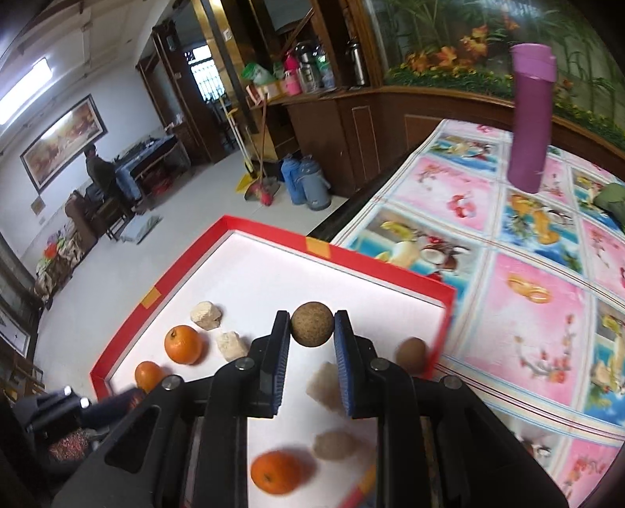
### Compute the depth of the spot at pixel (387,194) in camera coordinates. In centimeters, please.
29.2 centimeters from the camera.

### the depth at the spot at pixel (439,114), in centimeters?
95.3 centimeters.

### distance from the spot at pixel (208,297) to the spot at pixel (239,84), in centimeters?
Straight line: 201.9 centimeters.

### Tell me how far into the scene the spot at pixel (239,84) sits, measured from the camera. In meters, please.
Maybe 1.571 meters.

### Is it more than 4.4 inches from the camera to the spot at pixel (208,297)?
yes

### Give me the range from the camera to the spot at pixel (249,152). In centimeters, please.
It's roughly 210.4 centimeters from the lens.

